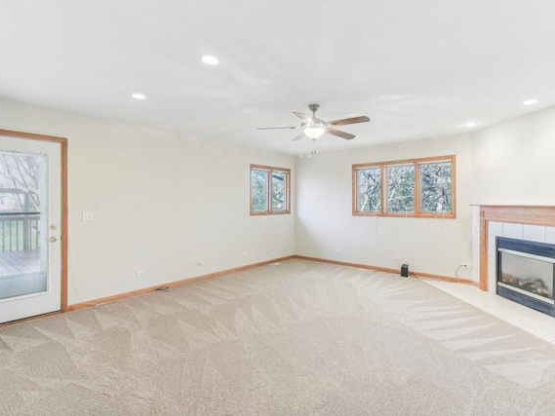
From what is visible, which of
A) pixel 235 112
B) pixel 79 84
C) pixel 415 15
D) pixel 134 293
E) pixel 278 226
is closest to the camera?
pixel 415 15

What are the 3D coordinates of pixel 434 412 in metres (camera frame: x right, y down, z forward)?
(1.07, 1.39, 1.98)

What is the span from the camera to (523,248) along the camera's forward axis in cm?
404

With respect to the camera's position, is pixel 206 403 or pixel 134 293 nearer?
pixel 206 403

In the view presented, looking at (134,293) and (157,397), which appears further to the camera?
(134,293)

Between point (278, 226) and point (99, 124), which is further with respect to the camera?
point (278, 226)

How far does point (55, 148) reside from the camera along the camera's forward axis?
3.98m

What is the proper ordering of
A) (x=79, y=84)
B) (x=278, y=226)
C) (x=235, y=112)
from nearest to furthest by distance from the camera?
(x=79, y=84)
(x=235, y=112)
(x=278, y=226)

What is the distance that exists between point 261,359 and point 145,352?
113cm

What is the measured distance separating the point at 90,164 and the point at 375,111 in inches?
155

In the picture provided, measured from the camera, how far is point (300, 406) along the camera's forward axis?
2.09 m

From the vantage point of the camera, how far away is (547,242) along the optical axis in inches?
144

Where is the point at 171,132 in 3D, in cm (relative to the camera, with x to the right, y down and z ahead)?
(-179, -129, 512)

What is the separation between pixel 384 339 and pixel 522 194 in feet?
9.86

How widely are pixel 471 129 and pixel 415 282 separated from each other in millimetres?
2783

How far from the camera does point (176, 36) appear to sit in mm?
2152

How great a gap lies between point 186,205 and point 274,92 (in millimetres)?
2958

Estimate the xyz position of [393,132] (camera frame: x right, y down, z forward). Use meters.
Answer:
(1.98, -1.29, 4.97)

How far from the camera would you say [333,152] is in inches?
270

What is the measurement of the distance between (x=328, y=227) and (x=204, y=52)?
5251mm

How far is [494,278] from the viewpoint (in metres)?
4.51

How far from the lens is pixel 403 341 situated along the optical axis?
3.01 m

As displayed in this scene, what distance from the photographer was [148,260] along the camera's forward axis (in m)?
4.88
